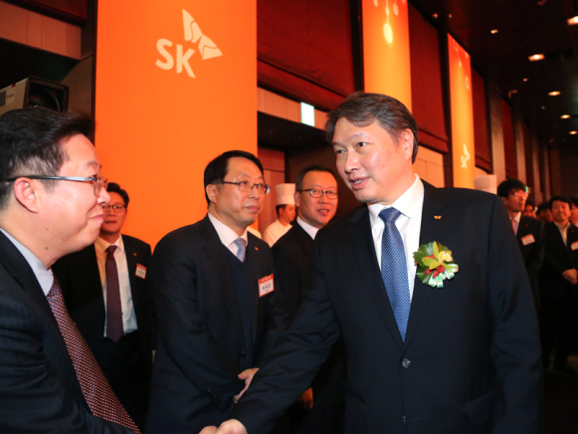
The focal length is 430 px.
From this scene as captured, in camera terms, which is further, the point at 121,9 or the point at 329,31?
the point at 329,31

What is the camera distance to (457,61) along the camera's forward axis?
343 inches

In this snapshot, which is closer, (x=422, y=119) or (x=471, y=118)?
(x=422, y=119)

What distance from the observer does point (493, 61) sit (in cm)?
980

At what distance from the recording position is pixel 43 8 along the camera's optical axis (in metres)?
2.79

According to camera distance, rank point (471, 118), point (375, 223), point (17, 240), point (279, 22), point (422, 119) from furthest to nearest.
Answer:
point (471, 118) → point (422, 119) → point (279, 22) → point (375, 223) → point (17, 240)

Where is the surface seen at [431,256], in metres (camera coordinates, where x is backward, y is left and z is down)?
(-1.18, -0.39, 0.11)

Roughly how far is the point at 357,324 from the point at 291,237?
54.4 inches

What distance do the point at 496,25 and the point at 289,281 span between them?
7.81 m

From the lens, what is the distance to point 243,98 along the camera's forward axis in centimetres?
384

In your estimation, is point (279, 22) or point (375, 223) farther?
point (279, 22)

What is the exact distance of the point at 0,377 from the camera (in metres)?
0.80

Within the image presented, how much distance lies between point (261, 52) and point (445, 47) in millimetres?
5436

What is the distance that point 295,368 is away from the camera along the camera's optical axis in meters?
1.39

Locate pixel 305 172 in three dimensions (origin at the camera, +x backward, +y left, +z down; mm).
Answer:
(-2993, -117, -305)

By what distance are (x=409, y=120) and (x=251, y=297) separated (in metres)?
1.01

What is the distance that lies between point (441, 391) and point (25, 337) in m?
0.99

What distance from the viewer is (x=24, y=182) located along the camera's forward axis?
40.8 inches

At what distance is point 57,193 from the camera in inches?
42.1

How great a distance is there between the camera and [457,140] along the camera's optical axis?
848 cm

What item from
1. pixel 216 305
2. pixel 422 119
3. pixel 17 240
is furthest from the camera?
pixel 422 119

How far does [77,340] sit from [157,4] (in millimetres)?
2824

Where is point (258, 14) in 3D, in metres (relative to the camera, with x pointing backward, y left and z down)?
(-4.33, 0.31, -2.02)
